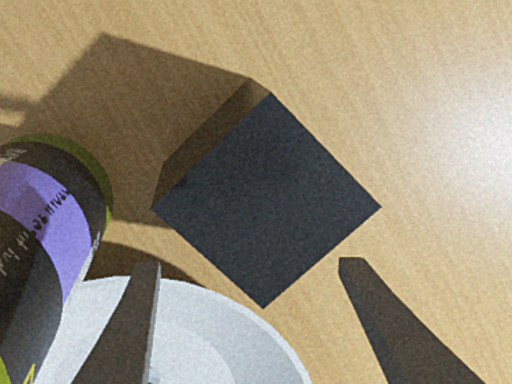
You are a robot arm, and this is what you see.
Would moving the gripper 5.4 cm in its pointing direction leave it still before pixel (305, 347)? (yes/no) Yes.
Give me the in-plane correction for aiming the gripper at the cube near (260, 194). In the plane normal to the approach direction, the tool must move to align with the cube near (260, 194) by 0.7 cm right and 0.2 cm up.
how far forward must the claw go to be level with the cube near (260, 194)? The forward offset of the cube near (260, 194) from the gripper's fingertips along the approach axis is 3.4 cm.
